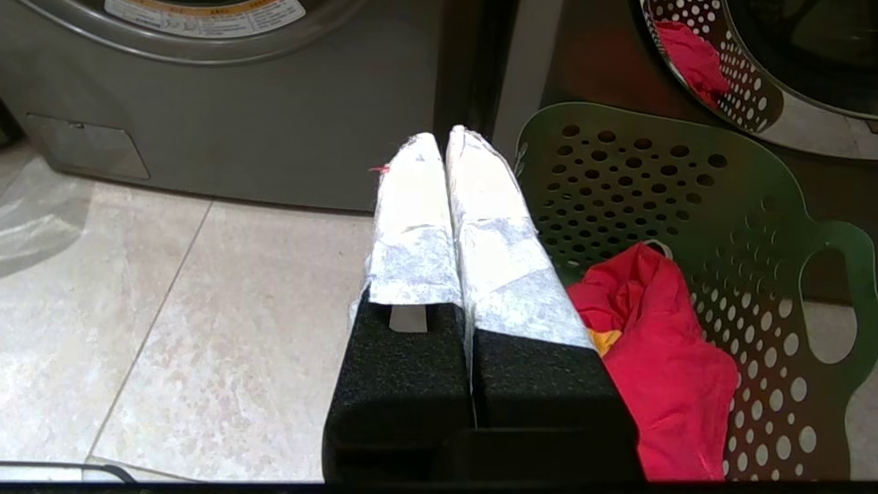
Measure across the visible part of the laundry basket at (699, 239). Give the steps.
Actual size ≈ 36.1 cm
Endpoints: (583, 102), (846, 412)
Size in pixels = √((846 - 583)² + (412 - 102)²) = 407 px
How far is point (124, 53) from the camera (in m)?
0.73
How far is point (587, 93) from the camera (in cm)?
63.5
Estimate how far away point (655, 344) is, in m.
0.60
